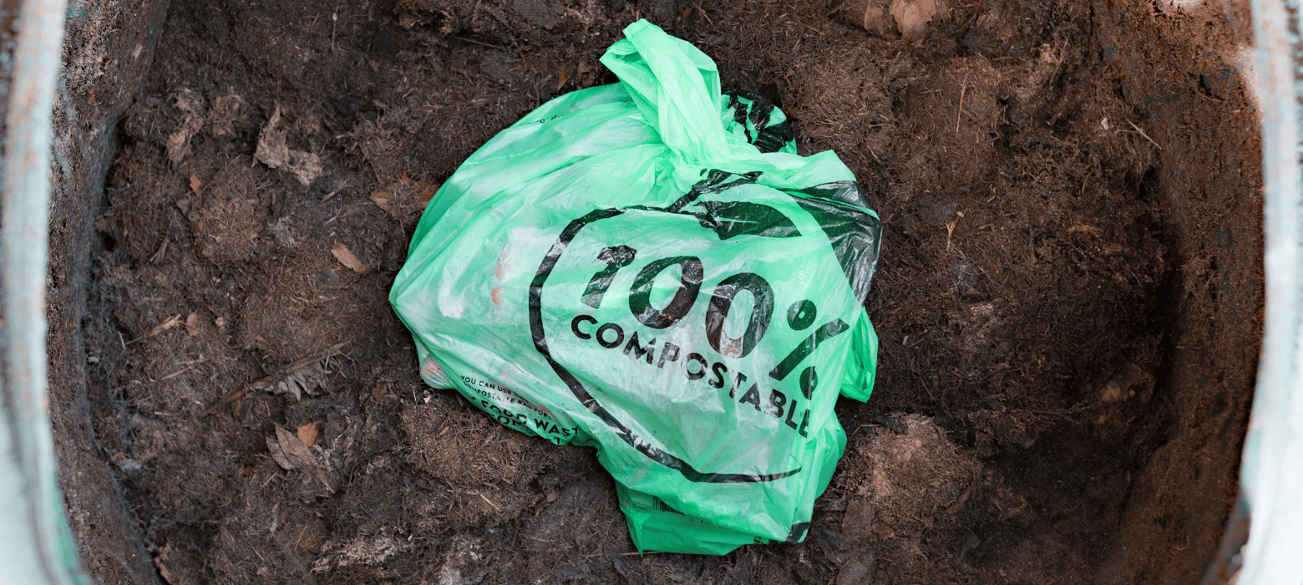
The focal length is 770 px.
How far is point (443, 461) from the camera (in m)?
0.401
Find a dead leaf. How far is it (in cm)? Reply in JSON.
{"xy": [284, 153], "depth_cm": 41.1}
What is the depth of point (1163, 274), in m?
0.382
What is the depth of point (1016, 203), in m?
0.407
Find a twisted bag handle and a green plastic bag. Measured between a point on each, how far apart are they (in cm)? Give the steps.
Twisted bag handle: at (683, 100), depth: about 38.4 cm
Green plastic bag: at (656, 295), depth: about 36.2 cm
Gap in the image plane: about 9.8 cm
Depth gap = 38.4 - 36.2 = 2.2 cm
Straight-line distance = sqrt(gap in the image plane^2 + depth gap^2) = sqrt(9.8^2 + 2.2^2) = 10.0 cm
